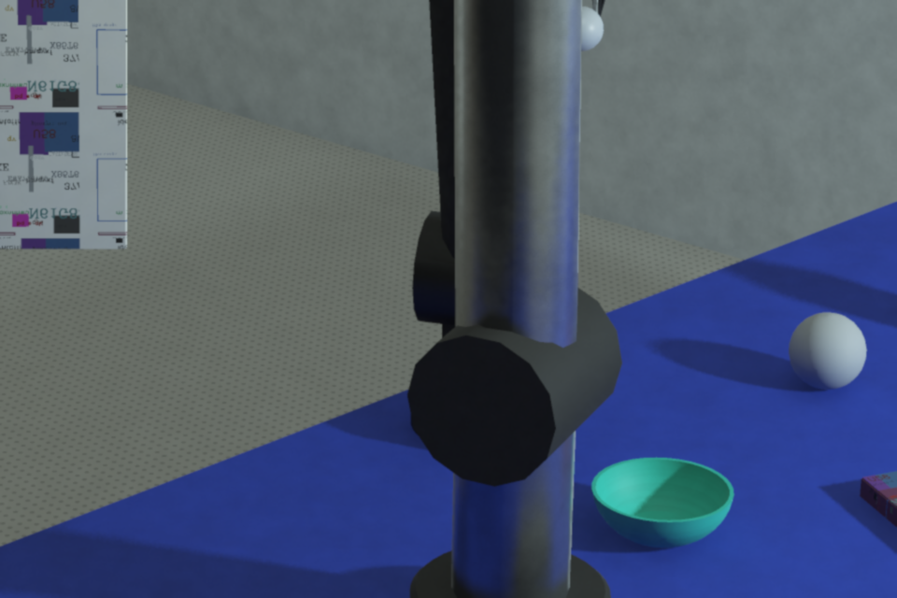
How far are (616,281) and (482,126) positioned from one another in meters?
3.056

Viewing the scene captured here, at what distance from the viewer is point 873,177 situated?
15.319 feet

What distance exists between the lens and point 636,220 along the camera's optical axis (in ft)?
16.446

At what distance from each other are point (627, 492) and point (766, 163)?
9.090 feet

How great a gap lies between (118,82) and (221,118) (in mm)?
3594

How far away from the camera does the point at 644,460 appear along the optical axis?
6.859 feet

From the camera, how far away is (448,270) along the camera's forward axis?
84.03 inches

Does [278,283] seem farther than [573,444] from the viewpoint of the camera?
Yes

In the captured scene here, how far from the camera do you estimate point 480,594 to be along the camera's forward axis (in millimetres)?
1871

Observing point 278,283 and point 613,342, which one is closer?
point 613,342

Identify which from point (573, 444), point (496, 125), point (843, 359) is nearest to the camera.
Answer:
point (496, 125)

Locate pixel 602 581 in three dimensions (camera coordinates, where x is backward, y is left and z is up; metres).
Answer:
(-1.917, -0.108, -0.198)

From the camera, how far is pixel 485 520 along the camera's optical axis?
1848 mm

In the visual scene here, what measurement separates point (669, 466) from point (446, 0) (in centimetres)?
39.8

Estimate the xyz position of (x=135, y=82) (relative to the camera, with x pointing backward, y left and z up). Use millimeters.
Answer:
(-5723, 656, 453)

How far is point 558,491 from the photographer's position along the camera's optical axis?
6.063ft

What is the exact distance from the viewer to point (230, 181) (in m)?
5.211
